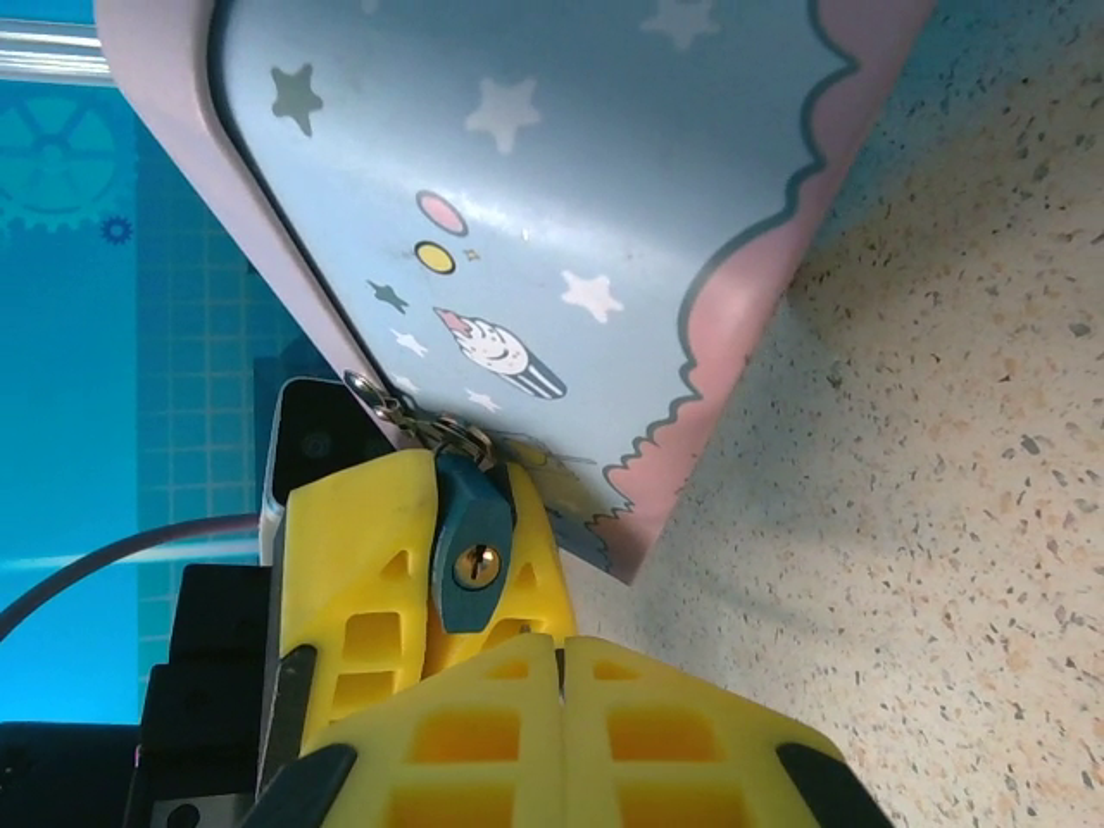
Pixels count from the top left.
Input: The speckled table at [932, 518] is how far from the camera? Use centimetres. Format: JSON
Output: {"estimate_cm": 17.5}
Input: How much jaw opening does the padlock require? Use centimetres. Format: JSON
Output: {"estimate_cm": 1.3}
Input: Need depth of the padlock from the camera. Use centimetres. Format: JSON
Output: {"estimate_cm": 11.2}
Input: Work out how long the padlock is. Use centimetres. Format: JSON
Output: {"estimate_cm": 2.9}
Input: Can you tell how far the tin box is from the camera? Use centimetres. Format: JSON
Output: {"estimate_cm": 5.6}
